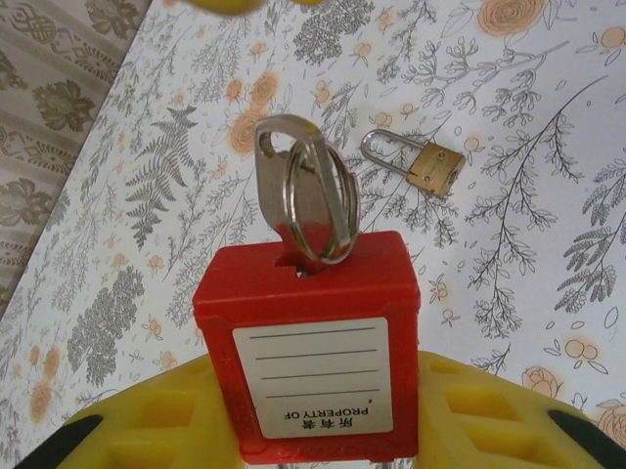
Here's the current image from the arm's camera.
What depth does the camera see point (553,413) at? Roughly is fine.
It's roughly 6 centimetres from the lens.
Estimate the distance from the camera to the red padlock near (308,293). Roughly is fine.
I'd say 6 centimetres.
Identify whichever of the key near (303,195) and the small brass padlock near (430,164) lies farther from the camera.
It would be the small brass padlock.
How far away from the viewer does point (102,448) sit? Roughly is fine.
Looks like 6 centimetres.
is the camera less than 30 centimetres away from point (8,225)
No.
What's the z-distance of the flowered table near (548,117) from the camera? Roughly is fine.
It's roughly 22 centimetres from the lens.
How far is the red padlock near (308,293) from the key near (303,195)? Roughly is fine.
My estimate is 2 centimetres.
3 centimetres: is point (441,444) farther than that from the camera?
Yes.
